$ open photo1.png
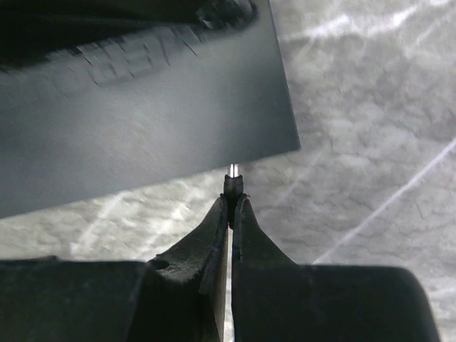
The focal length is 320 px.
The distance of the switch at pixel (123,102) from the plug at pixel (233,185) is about 0.055 m.
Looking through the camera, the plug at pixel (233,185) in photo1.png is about 0.139 m away.
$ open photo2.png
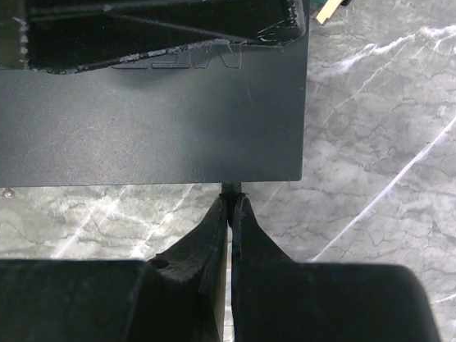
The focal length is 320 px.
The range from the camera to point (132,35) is 0.078 m.
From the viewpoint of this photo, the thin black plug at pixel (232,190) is 0.143 m away.
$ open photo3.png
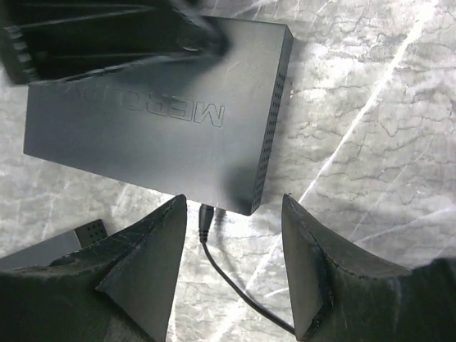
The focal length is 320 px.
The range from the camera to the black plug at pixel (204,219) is 0.199 m.
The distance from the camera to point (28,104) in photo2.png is 0.125 m.
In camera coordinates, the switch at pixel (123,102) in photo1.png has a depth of 0.123 m.
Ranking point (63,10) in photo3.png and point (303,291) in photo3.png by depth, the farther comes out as point (63,10) in photo3.png.
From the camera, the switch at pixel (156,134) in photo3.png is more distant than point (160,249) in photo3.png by 0.078 m.
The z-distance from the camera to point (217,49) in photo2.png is 0.116 m.
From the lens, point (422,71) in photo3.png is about 0.158 m away.
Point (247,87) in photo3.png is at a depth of 0.164 m.
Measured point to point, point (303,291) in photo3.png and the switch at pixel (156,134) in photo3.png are 0.124 m apart.
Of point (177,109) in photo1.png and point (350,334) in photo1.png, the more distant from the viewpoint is point (177,109) in photo1.png.
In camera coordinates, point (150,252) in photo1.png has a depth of 0.179 m.
